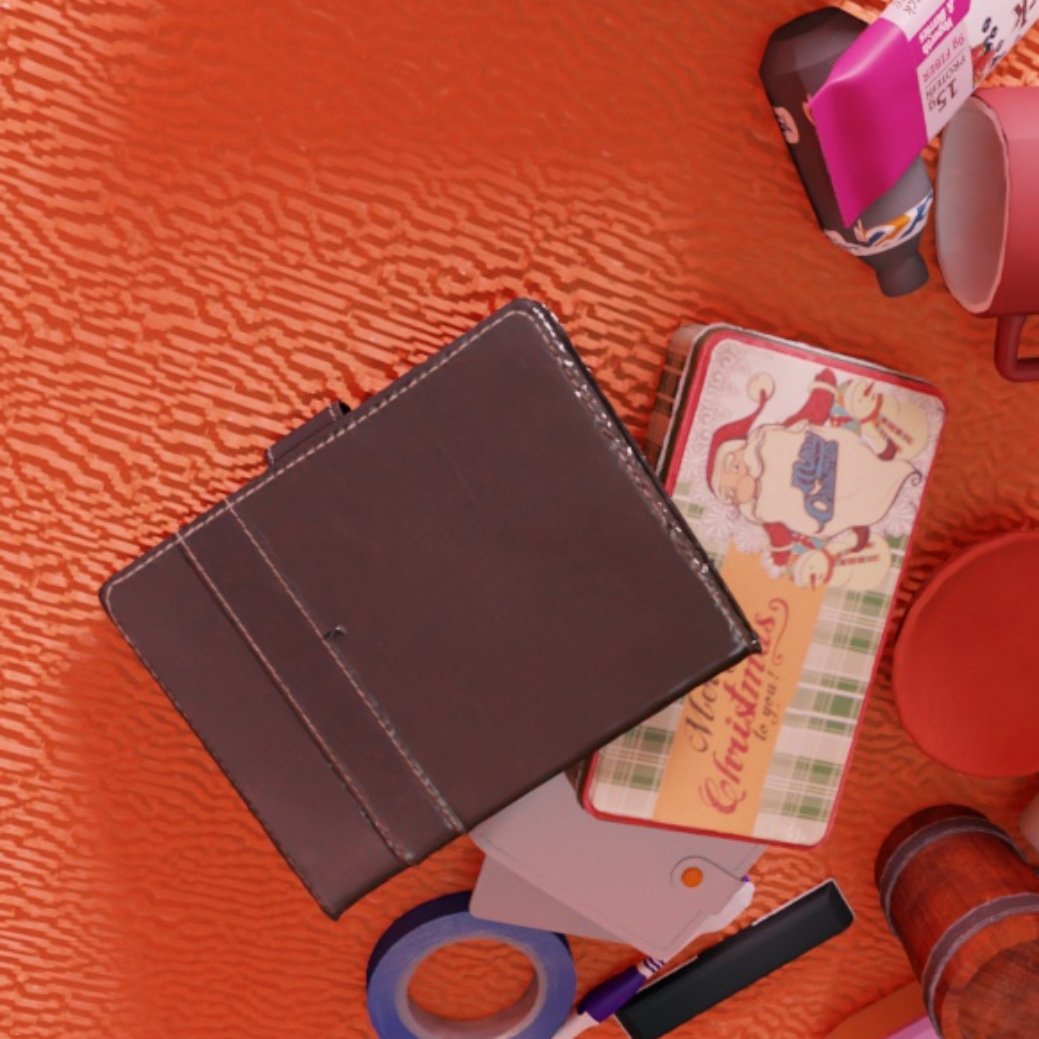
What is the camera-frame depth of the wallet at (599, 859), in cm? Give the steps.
Edges: (470, 834), (723, 926)
True size across the line of sight: about 12.0 cm
Size in pixels = sqrt((723 - 470)^2 + (926 - 834)^2) = 269 px
Focal length: about 1640 px
Distance from the camera = focal length * true size / size in pixels = 1640 * 12.0 / 269 = 73.2 cm
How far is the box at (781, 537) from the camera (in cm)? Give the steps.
Edges: (815, 347), (689, 832)
True size across the line of sight: about 20.5 cm
Size in pixels = sqrt((815 - 689)^2 + (832 - 347)^2) = 501 px
Distance from the camera = focal length * true size / size in pixels = 1640 * 20.5 / 501 = 67.1 cm
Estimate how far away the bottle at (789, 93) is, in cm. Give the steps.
Edges: (796, 17), (913, 292)
True size across the line of sight: about 11.5 cm
Size in pixels = sqrt((913 - 796)^2 + (292 - 17)^2) = 299 px
Distance from the camera = focal length * true size / size in pixels = 1640 * 11.5 / 299 = 63.1 cm
